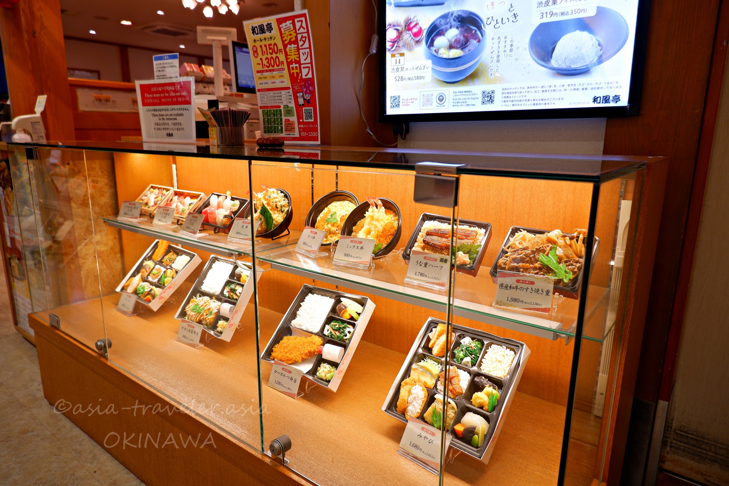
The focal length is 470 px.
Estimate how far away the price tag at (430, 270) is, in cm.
102.0
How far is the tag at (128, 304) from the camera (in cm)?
168.0
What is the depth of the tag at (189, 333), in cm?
143.7
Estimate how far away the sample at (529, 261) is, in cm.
94.1
